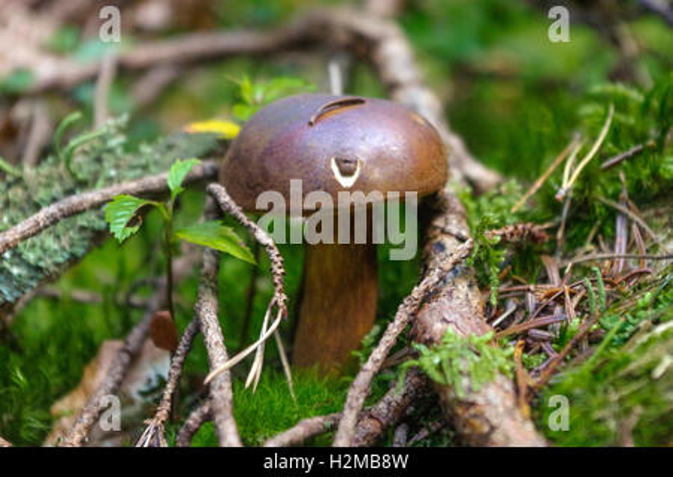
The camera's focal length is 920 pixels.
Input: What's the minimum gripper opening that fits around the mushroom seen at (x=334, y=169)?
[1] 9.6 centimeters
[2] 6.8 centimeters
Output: [2] 6.8 centimeters
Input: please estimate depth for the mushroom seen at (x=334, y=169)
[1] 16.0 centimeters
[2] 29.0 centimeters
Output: [2] 29.0 centimeters
